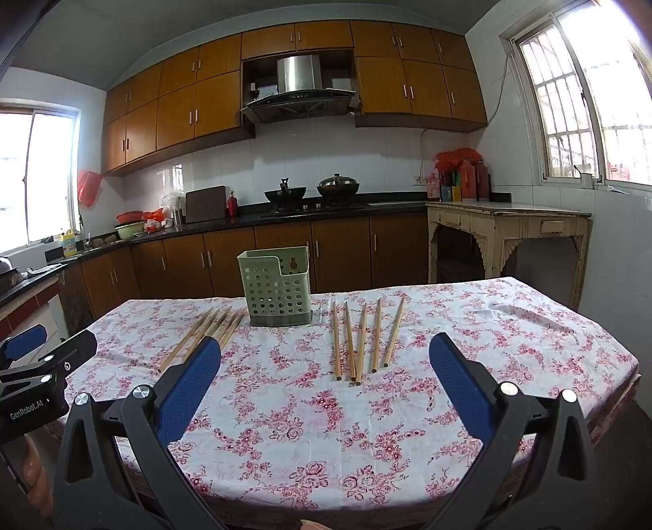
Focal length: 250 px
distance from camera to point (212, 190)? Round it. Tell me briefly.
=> Point (212, 190) sits 7 ft from the camera.
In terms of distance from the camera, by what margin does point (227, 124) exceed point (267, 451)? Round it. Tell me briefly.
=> The difference in camera distance, point (227, 124) minus point (267, 451), is 5 ft.
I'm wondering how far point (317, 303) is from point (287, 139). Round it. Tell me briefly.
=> In the real scene, point (287, 139) and point (317, 303) are separated by 6 ft, point to point.
